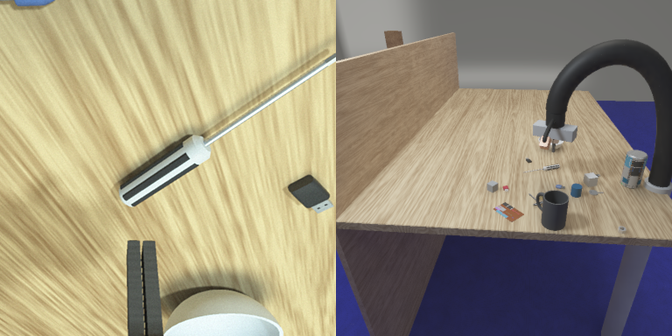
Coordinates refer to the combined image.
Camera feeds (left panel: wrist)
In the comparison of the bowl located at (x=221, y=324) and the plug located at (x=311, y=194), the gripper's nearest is the plug.
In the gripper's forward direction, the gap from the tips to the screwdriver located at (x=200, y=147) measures 9.1 cm.
